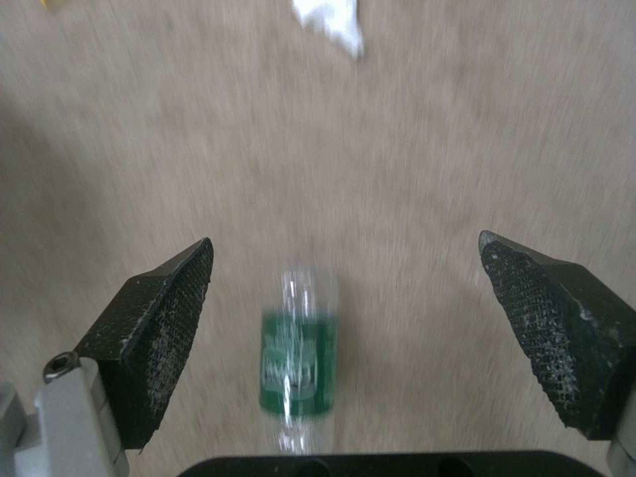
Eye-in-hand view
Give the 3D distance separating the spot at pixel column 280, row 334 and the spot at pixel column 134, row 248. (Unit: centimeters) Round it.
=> Around 16 cm.
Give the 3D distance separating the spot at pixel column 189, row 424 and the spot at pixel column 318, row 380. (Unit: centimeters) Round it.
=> Around 13 cm.
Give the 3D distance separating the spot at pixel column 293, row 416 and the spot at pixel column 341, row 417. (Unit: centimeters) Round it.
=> Around 6 cm.
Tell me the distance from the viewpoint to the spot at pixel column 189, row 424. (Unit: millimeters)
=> Around 274 mm.
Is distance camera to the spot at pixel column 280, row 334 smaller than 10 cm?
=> Nope.
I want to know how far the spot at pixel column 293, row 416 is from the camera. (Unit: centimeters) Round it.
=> Around 22 cm.
